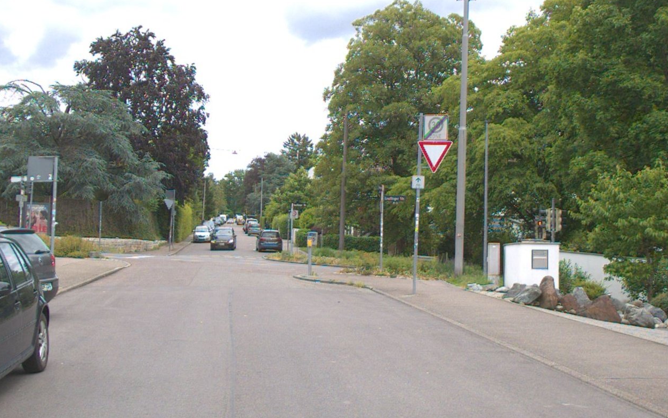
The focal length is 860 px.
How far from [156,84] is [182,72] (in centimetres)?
237

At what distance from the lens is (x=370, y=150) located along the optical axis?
5668 centimetres

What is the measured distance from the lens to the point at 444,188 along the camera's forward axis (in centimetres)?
4456

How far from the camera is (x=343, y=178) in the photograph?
184ft

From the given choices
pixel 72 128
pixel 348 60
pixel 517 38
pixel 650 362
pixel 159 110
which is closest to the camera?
pixel 650 362

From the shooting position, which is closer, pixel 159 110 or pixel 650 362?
pixel 650 362

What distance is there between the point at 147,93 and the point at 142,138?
3.55 meters

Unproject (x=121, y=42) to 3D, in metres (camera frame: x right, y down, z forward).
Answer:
(-18.18, -13.54, 73.56)

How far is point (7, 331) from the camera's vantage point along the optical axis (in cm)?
723

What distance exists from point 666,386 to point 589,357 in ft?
6.34

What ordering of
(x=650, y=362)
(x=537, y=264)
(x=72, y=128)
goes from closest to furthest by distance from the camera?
(x=650, y=362), (x=537, y=264), (x=72, y=128)

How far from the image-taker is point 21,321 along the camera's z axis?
804 cm

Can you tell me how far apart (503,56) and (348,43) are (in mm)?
14635

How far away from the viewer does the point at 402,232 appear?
5626 centimetres

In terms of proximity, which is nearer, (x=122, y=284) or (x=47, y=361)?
(x=47, y=361)

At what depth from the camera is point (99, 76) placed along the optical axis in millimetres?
74214

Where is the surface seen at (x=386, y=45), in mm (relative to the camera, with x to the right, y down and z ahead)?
(3625, -10734, 59825)

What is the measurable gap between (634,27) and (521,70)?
17.9 meters

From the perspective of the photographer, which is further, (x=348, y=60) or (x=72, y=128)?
(x=348, y=60)

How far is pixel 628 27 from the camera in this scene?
3064 centimetres

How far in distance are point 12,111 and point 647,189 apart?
1509 inches

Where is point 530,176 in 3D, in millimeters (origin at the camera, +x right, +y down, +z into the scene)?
(9723, -1526, 42897)

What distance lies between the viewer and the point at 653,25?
98.1 feet
